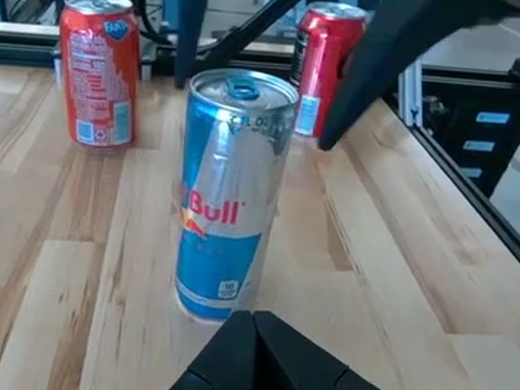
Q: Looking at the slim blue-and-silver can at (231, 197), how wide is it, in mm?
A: 51mm
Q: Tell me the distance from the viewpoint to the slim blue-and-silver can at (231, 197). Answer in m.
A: 0.239m
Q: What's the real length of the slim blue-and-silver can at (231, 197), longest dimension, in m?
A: 0.144m
